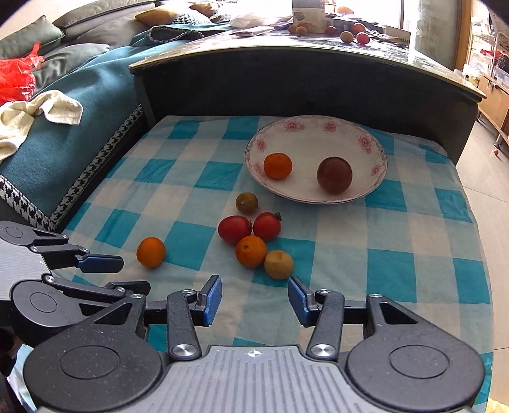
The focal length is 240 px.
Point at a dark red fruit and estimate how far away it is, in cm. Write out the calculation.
Location: (235, 227)
Opposite edges: (221, 238), (247, 218)
Apparent size = √((247 − 221)² + (238 − 218)²) = 33 px
True size ≈ 3.3 cm
Depth = focal length × true size ÷ apparent size = 240 × 3.3 ÷ 33 = 24.0 cm
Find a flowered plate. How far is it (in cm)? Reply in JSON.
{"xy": [308, 139], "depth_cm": 32.8}
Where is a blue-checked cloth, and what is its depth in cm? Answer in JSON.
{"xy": [407, 243], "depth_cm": 21.8}
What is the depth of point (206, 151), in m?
0.357
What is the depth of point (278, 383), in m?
0.045
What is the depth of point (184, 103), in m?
0.406
